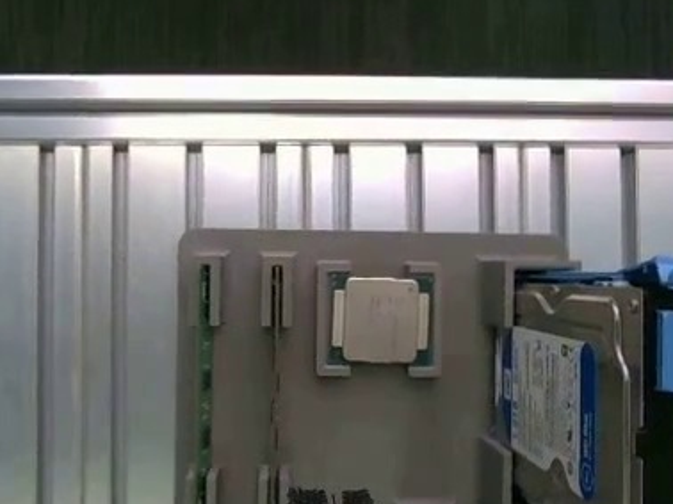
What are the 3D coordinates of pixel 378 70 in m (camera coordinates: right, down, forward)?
(0.073, -0.322, 1.248)

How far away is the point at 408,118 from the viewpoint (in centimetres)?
38.9

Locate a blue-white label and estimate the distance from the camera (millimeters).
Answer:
(558,410), 295 millimeters

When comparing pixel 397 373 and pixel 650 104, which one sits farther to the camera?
pixel 650 104

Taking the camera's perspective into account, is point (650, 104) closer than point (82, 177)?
No

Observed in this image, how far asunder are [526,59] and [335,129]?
99.6cm

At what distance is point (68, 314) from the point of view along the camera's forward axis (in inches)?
14.47

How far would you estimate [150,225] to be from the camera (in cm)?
37.3

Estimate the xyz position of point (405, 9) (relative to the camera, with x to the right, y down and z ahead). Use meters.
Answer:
(0.122, -0.434, 1.260)

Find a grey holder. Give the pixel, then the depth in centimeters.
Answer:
(442,259), 38.0 centimeters

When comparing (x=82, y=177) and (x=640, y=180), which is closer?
(x=82, y=177)

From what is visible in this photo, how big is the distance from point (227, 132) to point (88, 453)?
0.614ft

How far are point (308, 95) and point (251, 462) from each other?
0.652 feet

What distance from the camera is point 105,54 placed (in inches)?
47.27

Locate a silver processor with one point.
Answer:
(378, 321)

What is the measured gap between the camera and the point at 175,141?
1.239 feet

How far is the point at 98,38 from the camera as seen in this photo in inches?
47.29

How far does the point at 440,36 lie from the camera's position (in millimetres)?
1264

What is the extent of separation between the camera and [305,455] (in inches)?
14.51

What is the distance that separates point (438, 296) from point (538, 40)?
3.442ft
